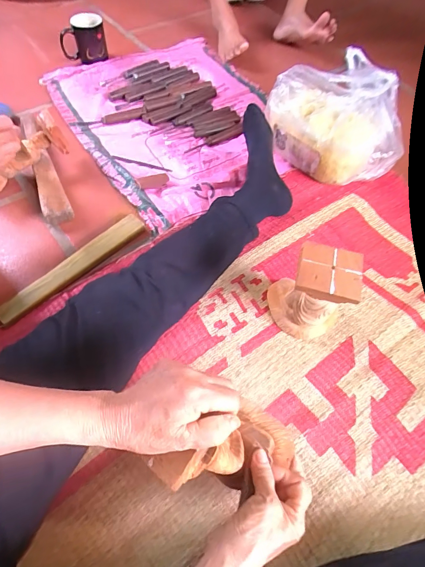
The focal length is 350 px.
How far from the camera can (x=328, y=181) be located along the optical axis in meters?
0.721

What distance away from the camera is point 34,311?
561mm

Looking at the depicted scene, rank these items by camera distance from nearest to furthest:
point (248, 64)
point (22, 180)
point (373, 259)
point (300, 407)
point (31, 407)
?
point (31, 407) → point (300, 407) → point (373, 259) → point (22, 180) → point (248, 64)

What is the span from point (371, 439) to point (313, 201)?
443 millimetres

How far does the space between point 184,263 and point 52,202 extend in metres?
0.308

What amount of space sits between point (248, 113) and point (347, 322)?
42.6cm

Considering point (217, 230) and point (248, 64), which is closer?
point (217, 230)

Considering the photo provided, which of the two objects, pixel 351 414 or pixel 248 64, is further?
pixel 248 64

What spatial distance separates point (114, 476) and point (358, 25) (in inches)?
49.31

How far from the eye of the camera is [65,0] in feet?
3.632

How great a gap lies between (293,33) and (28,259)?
36.53 inches

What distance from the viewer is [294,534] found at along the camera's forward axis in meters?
0.344

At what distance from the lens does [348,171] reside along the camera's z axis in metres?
0.696

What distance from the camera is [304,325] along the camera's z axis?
537 mm

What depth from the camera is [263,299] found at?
0.587 metres

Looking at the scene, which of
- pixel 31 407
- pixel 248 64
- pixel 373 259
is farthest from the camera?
pixel 248 64

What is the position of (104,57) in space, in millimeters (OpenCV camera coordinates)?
(-286, -598, 920)

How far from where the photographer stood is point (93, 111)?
86.8 centimetres

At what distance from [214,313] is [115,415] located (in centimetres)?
28.9

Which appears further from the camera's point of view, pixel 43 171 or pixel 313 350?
pixel 43 171

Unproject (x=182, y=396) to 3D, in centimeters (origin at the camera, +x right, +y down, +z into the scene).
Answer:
(-2.6, 9.8, 30.1)

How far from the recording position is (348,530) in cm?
42.9

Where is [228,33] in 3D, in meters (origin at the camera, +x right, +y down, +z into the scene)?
(0.042, -0.656, 0.910)
